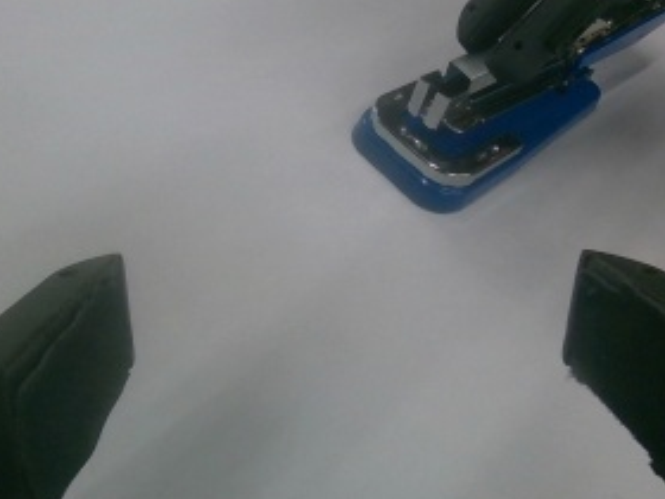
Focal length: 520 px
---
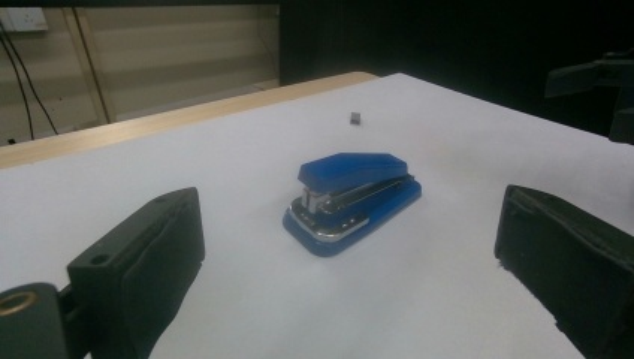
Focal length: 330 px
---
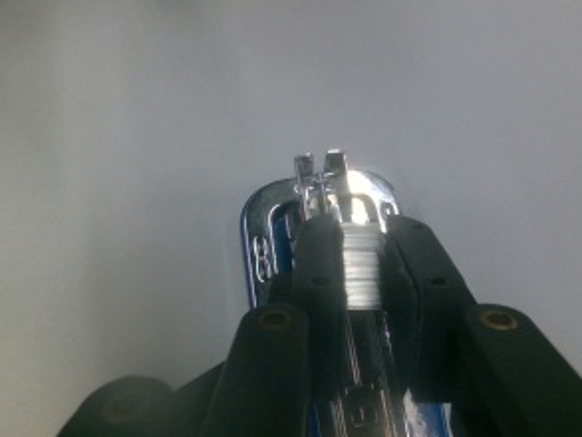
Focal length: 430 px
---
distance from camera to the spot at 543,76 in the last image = 17.6 centimeters.
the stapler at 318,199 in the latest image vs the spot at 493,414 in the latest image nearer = The spot at 493,414 in the latest image.
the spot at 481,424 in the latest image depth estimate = 5.9 centimeters.
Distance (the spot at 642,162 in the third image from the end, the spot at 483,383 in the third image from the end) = 15.7 centimeters.
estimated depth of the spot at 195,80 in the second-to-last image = 154.1 centimeters.
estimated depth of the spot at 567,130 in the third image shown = 16.7 centimeters.
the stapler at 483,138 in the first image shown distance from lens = 21.2 centimeters.
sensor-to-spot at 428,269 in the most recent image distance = 7.8 centimeters.
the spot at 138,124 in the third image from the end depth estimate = 20.2 centimeters.
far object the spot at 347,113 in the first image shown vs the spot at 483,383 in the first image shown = The spot at 347,113 in the first image shown.
